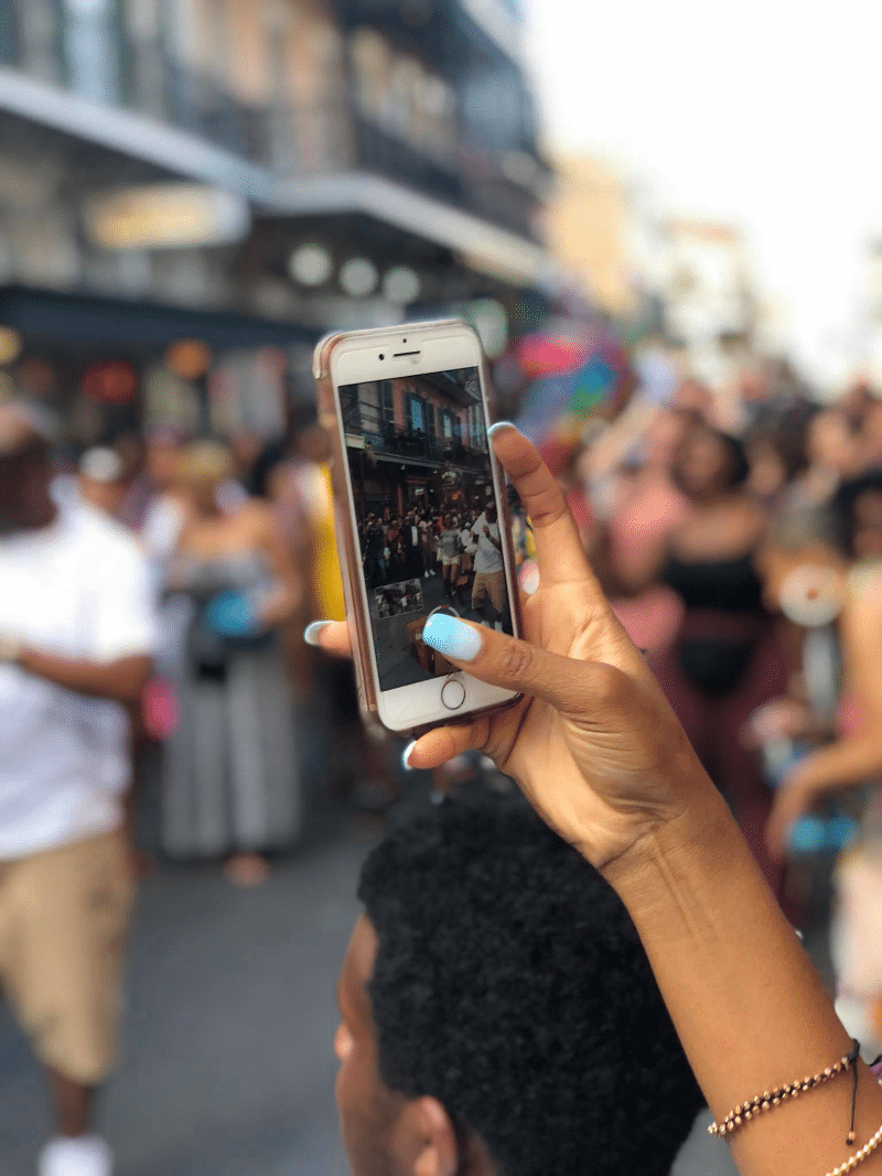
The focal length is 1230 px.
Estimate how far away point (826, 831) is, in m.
4.078
